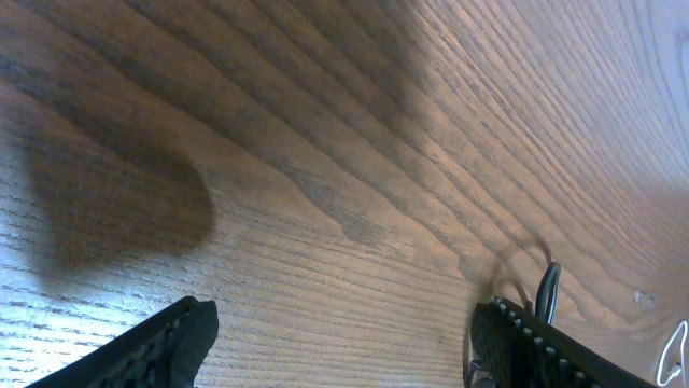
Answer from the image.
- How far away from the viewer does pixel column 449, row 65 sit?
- 6.1 inches
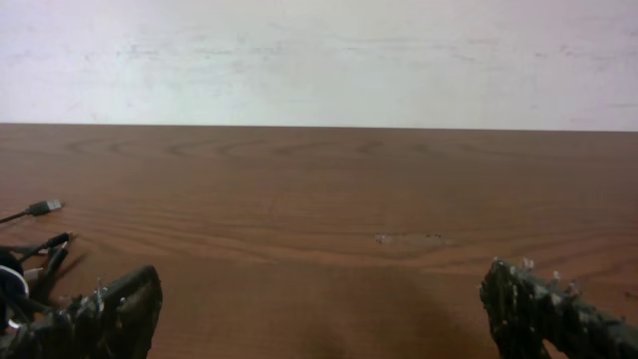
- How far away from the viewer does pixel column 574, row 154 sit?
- 19.5 inches
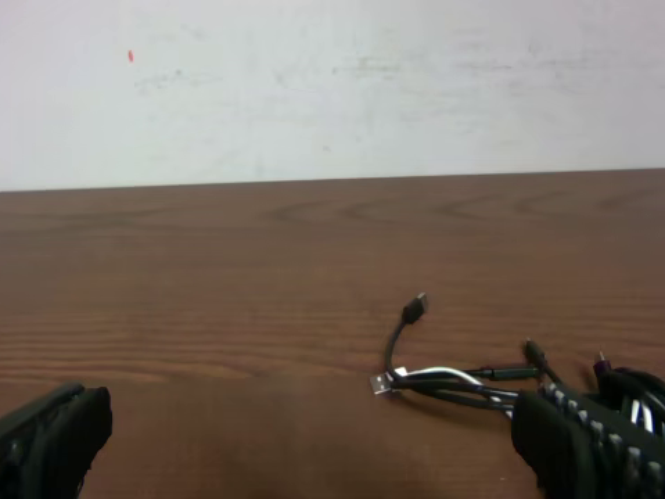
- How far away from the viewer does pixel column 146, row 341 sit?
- 13.6 inches
